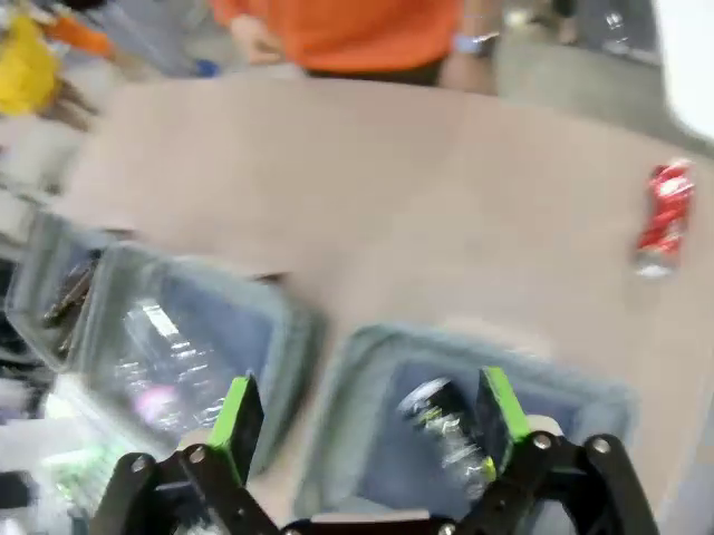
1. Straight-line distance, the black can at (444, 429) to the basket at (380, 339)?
From the black can at (444, 429) to the basket at (380, 339) it is 0.111 metres.
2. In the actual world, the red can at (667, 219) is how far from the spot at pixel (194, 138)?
Measured point to point, the red can at (667, 219) and the spot at pixel (194, 138) are 0.698 metres apart.
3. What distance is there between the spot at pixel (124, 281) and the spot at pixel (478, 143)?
The straight-line distance between the spot at pixel (124, 281) and the spot at pixel (478, 143) is 0.502 metres.
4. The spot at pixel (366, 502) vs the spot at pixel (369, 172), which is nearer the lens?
In this photo, of the spot at pixel (366, 502) and the spot at pixel (369, 172), the one closer to the camera is the spot at pixel (366, 502).
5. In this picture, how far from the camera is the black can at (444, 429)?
In this image, the depth of the black can at (444, 429) is roughly 0.356 metres.
